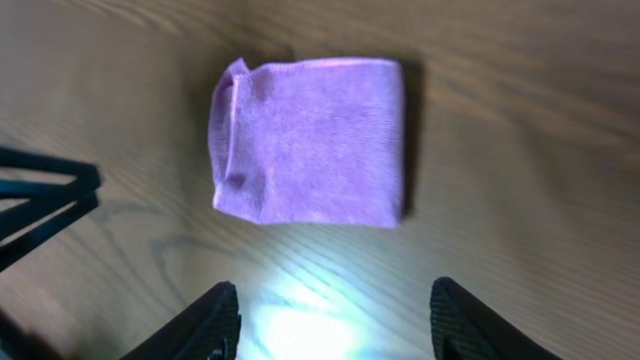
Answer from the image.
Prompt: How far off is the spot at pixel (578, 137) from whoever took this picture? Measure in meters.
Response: 0.244

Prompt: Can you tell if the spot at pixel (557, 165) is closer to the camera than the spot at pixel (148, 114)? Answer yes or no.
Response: Yes.

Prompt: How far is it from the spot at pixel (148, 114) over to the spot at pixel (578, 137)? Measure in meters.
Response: 0.395

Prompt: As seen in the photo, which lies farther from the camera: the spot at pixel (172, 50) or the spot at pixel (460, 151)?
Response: spot at pixel (172, 50)

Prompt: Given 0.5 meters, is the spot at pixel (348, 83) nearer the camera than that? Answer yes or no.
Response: Yes.

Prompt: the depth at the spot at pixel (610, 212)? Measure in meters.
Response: 0.232

